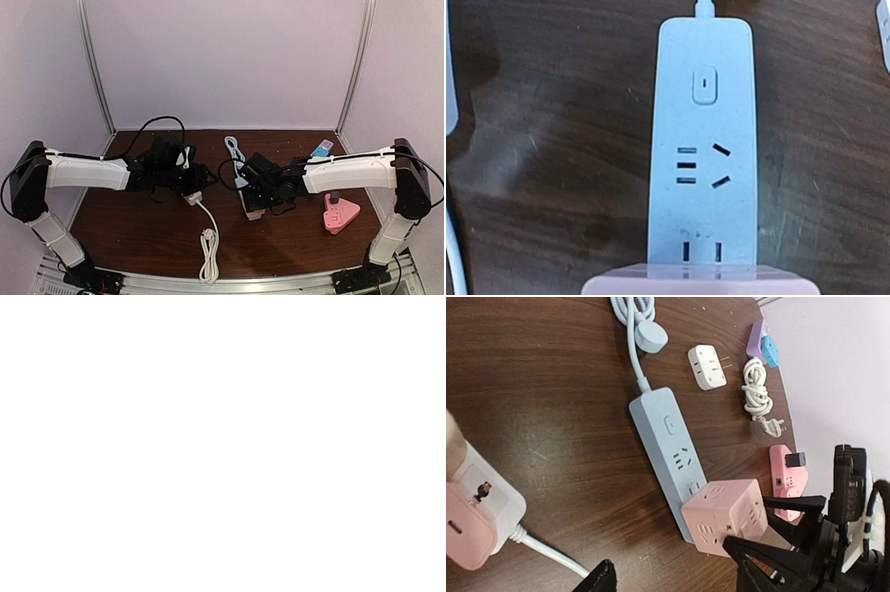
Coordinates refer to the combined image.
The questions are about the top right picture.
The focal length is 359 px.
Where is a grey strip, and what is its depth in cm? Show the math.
Position in the image: (704, 142)
Edge pixels: (654, 102), (755, 103)
Size in pixels = sqrt((755 - 654)**2 + (103 - 102)**2) = 101 px
Real size ~ 4.3 cm
Distance from the camera = focal length * real size / size in pixels = 359 * 4.3 / 101 = 15.3 cm
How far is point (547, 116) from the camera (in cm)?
18.1
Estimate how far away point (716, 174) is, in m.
0.144
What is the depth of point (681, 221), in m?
0.143
